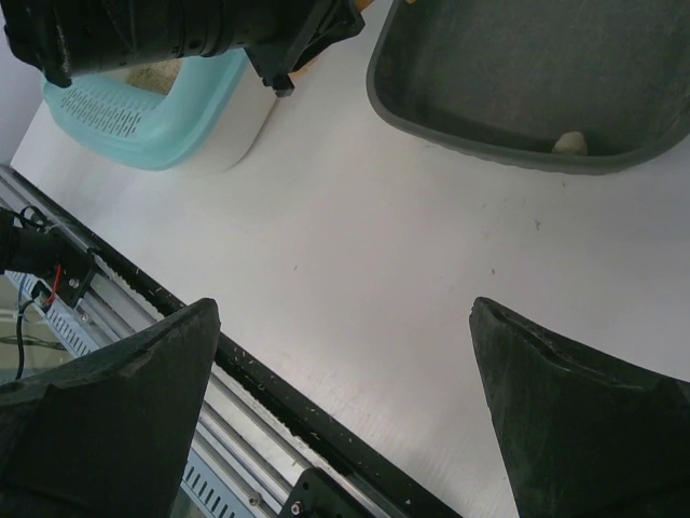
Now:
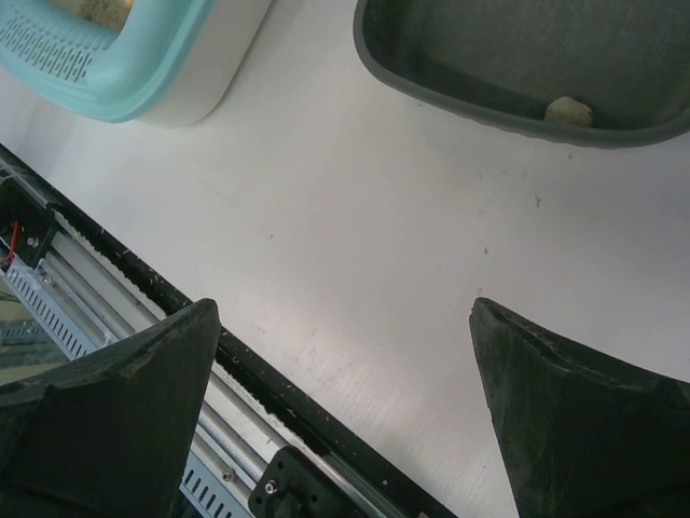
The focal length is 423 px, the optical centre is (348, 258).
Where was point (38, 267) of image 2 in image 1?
[77, 306]
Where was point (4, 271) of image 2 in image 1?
[45, 312]
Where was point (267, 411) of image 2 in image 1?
[293, 434]
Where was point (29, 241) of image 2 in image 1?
[71, 282]
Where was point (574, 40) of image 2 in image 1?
[559, 86]
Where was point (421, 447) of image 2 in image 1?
[441, 462]
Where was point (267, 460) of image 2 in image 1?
[293, 482]
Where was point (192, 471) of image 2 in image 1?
[219, 497]
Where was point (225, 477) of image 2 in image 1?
[252, 501]
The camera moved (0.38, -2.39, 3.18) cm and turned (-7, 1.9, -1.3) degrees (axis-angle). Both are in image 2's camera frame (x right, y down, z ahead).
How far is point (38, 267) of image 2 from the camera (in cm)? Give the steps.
Same point in image 1: (77, 306)
Lens distortion: small
With the camera's turn undone = (77, 306) rotated by (7, -1.9, 1.3) degrees = (58, 248)
Shift in x = 58 - 38 = 20 px
Pixels from centre = 58 - 348 = -290 px
Depth = (focal length × move right - pixels from centre × move ahead) / shift = (423 × 0.38 - (-290) × 3.18) / 20 = (160.74 - (-922.2)) / 20 = 1082.94 / 20 = 54.1 cm
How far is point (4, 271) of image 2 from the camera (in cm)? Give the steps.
Same point in image 1: (45, 312)
Lens distortion: small
With the camera's turn undone = (45, 312) rotated by (7, -1.9, 1.3) degrees = (25, 254)
Shift in x = 25 - 4 = 21 px
Pixels from centre = 25 - 348 = -323 px
Depth = (focal length × move right - pixels from centre × move ahead) / shift = (423 × 0.38 - (-323) × 3.18) / 21 = (160.74 - (-1027.14)) / 21 = 1187.88 / 21 = 56.6 cm
